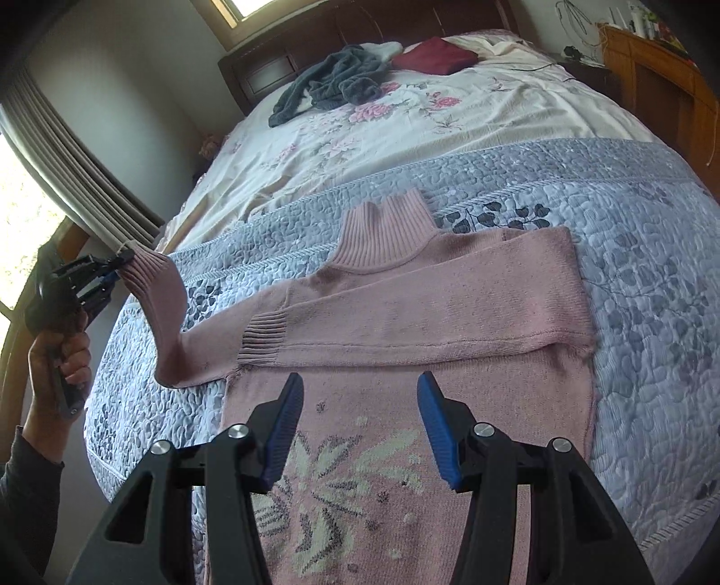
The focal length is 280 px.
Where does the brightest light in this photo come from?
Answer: Windows at the left and top
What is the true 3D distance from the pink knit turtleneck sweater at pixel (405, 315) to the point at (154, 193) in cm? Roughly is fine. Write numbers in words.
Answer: One hundred seventy-three centimetres.
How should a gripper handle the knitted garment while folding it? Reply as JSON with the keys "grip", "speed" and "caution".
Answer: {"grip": "gentle pinch on the ribbed cuff", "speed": "slow", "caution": "avoid stretching or snagging the knit"}
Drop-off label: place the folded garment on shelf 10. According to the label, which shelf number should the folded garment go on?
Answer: Shelf 10
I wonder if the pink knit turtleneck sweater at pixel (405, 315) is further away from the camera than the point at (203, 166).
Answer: No.
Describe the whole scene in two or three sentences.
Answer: A pink knit garment is laid out on a quilted cover on a bed, with one sleeve folded across it and the other held up by a hand-operated gripper at the left. Behind it are a floral bedspread, a dark crumpled cloth, a red item and a dark wooden headboard. Two black gripper jaws reach in from the bottom of the view.
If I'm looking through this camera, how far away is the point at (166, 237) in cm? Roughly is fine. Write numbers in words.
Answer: Eighty-six centimetres.
